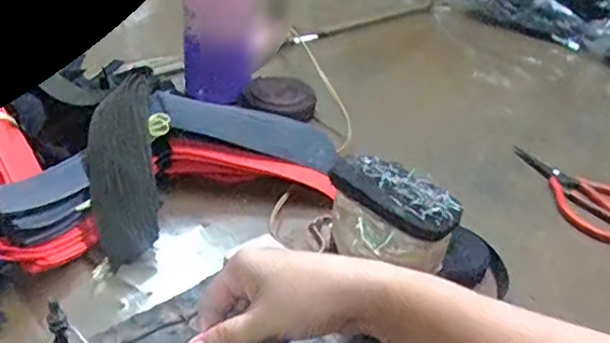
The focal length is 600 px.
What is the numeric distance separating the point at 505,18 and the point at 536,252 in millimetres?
576

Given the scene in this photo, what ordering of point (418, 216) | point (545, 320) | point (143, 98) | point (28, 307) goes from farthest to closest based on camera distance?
point (143, 98)
point (28, 307)
point (418, 216)
point (545, 320)

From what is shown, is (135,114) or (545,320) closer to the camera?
(545,320)

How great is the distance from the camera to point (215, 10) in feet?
2.413

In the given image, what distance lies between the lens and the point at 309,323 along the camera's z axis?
34.4cm

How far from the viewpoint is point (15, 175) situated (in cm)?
53.9

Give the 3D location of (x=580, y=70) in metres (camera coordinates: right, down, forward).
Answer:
(0.455, -0.166, 0.989)

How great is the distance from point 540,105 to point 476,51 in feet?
0.514

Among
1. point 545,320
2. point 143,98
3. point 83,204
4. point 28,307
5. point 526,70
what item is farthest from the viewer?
point 526,70

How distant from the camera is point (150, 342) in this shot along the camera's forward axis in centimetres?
41.7

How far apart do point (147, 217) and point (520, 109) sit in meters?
0.838

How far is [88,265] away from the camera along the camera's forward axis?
1.689 ft

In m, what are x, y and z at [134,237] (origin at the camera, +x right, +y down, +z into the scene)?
(-0.149, 0.058, 0.524)

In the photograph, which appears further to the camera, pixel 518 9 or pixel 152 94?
pixel 518 9

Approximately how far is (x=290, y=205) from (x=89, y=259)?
0.655 feet

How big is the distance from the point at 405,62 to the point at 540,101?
0.362m

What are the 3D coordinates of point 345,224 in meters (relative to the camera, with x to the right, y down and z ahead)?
(0.031, 0.041, 0.460)

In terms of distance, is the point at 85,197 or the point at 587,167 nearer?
the point at 85,197

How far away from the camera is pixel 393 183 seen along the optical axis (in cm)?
43.5

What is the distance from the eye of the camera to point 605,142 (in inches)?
40.44

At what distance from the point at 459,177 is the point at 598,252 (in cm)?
17.4

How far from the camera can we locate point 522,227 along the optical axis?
683 millimetres

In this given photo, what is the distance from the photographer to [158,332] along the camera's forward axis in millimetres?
426
